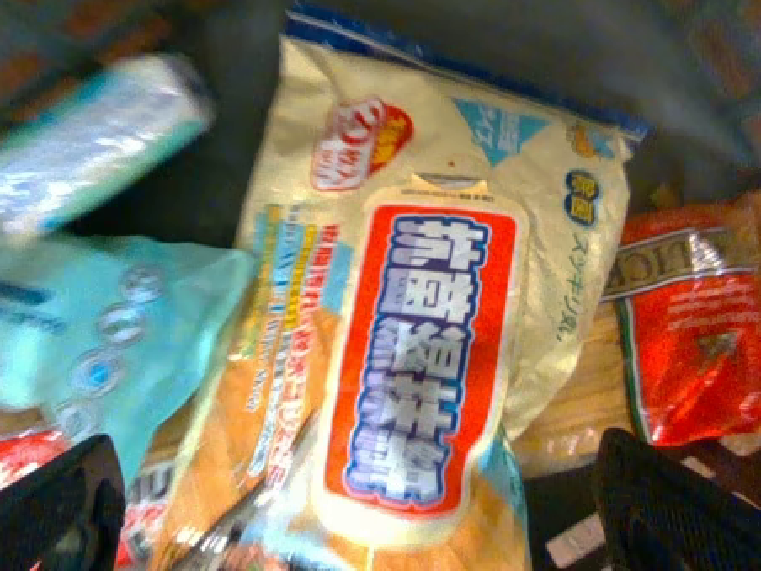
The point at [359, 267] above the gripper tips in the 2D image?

yes

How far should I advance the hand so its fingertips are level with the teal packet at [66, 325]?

roughly 8.1 centimeters

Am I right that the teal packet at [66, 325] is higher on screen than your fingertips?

yes

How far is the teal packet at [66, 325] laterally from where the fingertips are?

left 9.7 centimeters

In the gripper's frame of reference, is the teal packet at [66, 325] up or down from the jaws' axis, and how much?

down 2.3 centimeters

